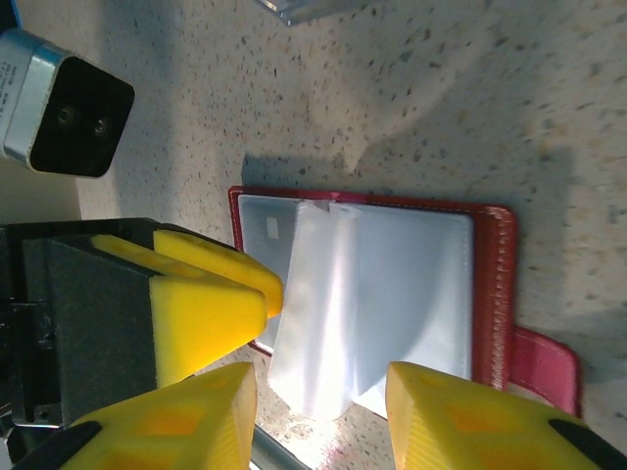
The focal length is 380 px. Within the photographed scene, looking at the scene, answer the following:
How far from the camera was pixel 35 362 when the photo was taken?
0.124 metres

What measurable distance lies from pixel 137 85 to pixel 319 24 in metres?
0.204

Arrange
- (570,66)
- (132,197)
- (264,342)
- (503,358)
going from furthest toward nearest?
(132,197) → (264,342) → (503,358) → (570,66)

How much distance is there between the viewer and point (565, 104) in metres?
0.102

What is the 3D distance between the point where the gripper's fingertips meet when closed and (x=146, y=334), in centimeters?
5.4

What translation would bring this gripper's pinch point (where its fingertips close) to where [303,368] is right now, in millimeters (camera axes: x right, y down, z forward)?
(-7, 26, 87)

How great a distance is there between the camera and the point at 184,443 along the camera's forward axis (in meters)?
0.058

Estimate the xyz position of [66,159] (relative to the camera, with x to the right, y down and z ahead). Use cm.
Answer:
(-9.2, -3.0, 14.1)

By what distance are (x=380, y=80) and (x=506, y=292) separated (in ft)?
0.282

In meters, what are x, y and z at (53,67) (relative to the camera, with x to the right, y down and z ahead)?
(-0.084, -0.056, 0.122)

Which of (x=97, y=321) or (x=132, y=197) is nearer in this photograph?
(x=97, y=321)

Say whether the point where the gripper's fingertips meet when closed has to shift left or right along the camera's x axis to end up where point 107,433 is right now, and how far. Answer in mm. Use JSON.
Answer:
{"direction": "left", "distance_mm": 34}

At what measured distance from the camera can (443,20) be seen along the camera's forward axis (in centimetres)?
12.0

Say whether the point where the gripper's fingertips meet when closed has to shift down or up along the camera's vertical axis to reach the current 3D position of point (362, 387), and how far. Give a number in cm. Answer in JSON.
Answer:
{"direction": "down", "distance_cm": 3.3}

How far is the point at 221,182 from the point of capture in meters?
0.239

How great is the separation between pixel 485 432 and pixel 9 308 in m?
0.138

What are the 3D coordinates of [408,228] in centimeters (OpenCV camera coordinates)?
(3.3, -0.4, 13.7)

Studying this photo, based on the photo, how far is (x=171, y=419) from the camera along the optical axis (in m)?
0.070

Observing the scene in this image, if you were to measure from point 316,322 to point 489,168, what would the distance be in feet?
0.317

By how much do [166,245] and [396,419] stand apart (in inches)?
4.84

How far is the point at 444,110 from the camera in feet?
0.415

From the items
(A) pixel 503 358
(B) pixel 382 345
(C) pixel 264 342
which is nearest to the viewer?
(A) pixel 503 358

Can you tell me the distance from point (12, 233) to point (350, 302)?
124mm

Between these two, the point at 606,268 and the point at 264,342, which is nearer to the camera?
the point at 606,268

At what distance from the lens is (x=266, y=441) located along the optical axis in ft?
0.922

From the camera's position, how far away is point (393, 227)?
142mm
